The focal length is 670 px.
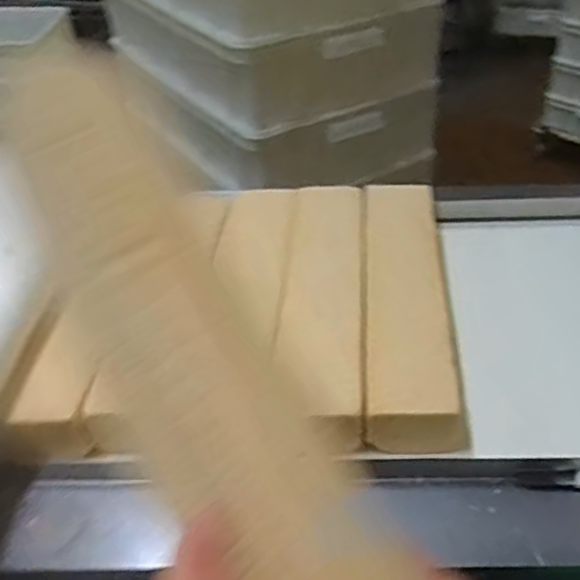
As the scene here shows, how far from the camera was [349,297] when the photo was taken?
2.118 feet

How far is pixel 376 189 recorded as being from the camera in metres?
0.792

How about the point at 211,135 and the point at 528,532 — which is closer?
the point at 528,532

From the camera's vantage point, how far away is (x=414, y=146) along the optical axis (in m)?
1.299

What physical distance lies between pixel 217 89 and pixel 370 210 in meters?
0.531

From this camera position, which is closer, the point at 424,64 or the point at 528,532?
the point at 528,532

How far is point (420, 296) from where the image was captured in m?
0.622

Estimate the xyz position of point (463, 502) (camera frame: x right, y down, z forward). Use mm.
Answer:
(138, 169, 505)

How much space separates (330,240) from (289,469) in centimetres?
46.8

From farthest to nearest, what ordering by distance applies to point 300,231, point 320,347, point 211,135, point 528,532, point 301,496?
point 211,135, point 300,231, point 320,347, point 528,532, point 301,496

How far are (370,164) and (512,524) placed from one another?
956 mm

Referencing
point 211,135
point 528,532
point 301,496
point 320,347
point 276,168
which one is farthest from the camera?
point 211,135

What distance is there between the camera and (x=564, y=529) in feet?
1.567

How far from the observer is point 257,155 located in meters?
1.114

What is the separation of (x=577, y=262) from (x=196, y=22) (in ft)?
2.304

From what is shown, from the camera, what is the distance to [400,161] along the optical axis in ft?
4.350

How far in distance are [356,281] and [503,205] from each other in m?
0.296

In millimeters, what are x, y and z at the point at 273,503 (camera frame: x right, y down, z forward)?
(-7, 87, 266)

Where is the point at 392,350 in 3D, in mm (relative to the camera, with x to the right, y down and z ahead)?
(90, 54, 572)

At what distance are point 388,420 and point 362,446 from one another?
0.051 meters

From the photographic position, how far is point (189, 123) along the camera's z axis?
1273 mm

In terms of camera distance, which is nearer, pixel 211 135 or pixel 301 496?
pixel 301 496

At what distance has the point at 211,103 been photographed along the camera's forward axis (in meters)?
1.191
